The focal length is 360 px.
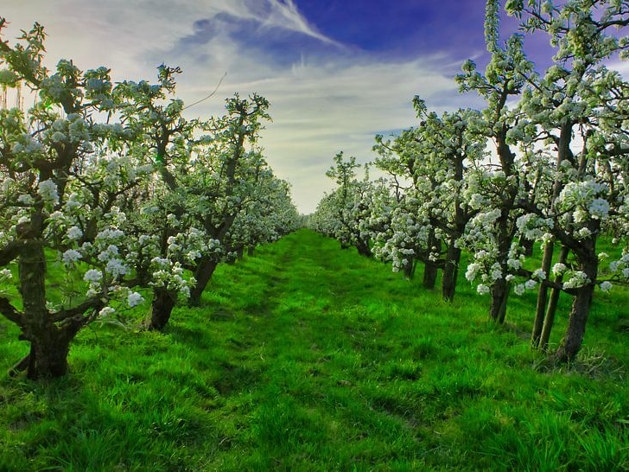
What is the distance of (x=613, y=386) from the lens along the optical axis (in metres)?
6.66

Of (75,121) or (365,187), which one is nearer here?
(75,121)

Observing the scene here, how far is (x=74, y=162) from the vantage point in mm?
7906

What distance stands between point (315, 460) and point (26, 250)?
6.47m

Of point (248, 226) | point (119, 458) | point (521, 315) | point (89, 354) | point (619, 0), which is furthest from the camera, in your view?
point (248, 226)

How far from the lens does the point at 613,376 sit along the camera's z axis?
7.47m

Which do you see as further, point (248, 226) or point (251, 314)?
point (248, 226)

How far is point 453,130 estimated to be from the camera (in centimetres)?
1451

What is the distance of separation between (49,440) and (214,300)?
999 centimetres

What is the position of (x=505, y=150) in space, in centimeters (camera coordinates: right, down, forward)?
(585, -261, 1090)

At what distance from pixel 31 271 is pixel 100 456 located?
12.4 feet

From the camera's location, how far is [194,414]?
22.1 ft

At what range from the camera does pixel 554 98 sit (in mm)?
8518

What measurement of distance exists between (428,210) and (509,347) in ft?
23.1

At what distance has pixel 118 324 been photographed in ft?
19.2

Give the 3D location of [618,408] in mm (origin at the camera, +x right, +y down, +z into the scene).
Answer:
(5046, 2863, 5855)

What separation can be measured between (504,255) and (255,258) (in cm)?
2274

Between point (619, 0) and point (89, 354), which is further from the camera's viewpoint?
point (89, 354)

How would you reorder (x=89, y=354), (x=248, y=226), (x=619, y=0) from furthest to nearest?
(x=248, y=226)
(x=89, y=354)
(x=619, y=0)

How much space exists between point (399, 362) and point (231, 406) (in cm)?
454

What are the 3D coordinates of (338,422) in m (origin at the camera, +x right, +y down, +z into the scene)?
(0.45, 3.51, 6.79)

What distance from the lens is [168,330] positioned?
1144 centimetres

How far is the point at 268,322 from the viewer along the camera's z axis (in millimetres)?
13557
